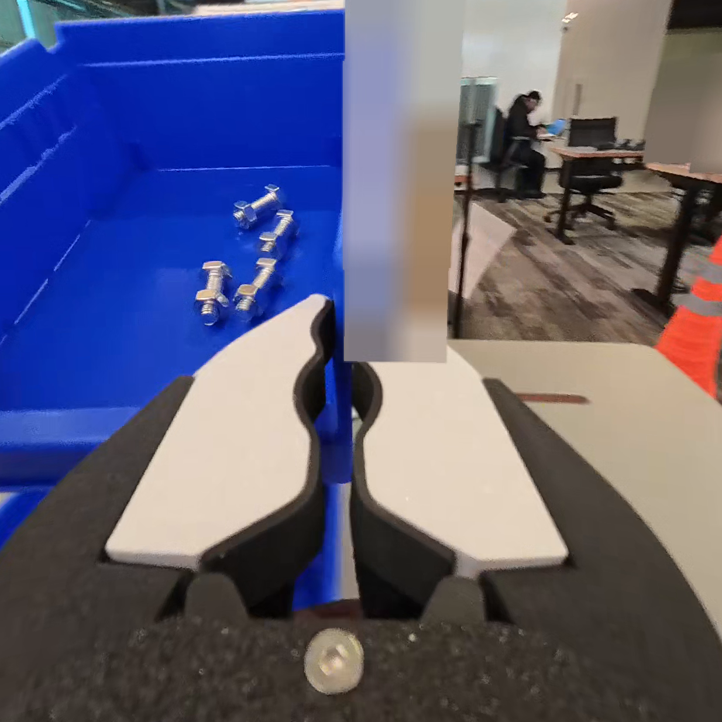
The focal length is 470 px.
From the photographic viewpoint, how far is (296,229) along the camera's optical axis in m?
0.291

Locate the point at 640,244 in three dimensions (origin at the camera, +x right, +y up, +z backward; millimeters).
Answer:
(2407, 1030, -4153)

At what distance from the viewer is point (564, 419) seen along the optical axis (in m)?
0.563

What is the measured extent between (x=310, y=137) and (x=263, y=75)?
0.050 meters

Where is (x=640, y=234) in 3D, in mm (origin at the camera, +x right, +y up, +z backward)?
(2598, 1210, -4477)

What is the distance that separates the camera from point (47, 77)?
27.4 centimetres

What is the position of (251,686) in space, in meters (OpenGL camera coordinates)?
(-0.011, -0.032, -0.049)

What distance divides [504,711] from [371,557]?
31mm

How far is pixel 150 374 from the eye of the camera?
0.726 feet

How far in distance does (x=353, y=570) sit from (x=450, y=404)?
325mm

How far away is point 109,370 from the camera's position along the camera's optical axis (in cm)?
22.4

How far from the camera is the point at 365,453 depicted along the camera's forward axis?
79mm

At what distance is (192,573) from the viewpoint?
6.3 centimetres

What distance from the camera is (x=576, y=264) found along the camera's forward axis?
3.635 metres

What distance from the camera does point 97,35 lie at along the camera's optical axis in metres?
0.292

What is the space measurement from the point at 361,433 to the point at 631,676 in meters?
0.047
